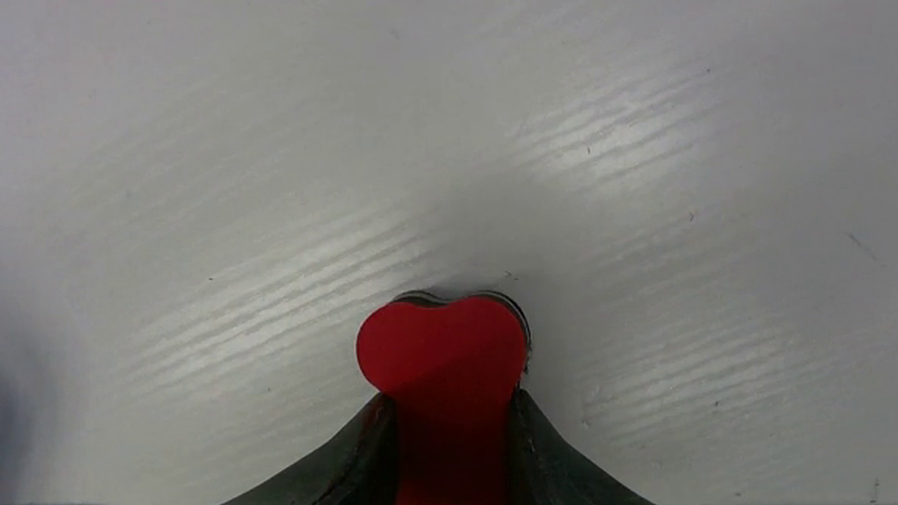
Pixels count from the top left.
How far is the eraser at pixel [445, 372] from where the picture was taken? 13.3 cm.
